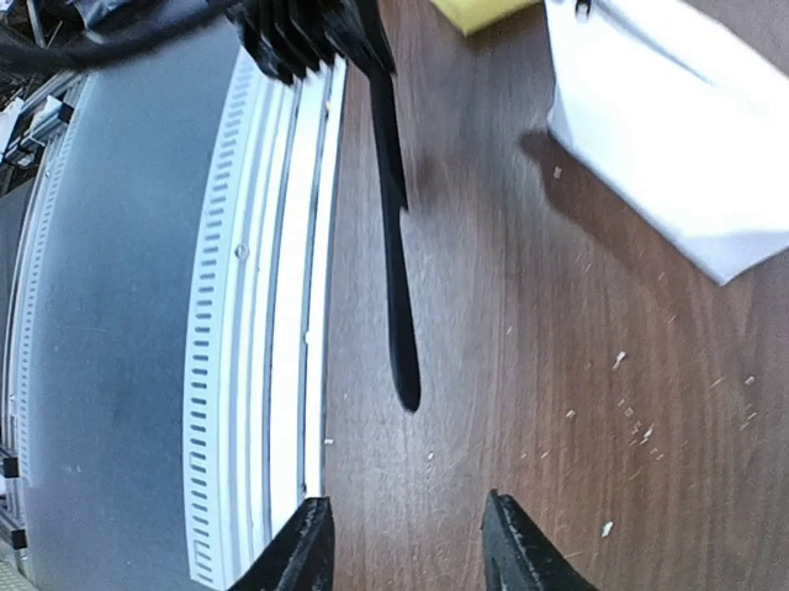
If the photo is rotated 180 degrees, on which side of the yellow sponge block at 475,19 does the white zip pouch at 670,107 appear, right or left?

left

If the gripper's lateral error is its position minus the yellow sponge block at 475,19's, with rightward positive in the camera view, is that error positive or negative?

negative

Does `assert z(the yellow sponge block at 475,19) <= z(the white zip pouch at 670,107)` pass, with z the distance along the camera's optical axis?

no

In a camera frame with z pointing forward, is the z-offset from the yellow sponge block at 475,19 to the white zip pouch at 670,107 negative or positive?

negative

If the gripper moved sideways into the white zip pouch at 670,107, which side of the gripper, left or right, would trail behind the contact, as the camera sees it?

left

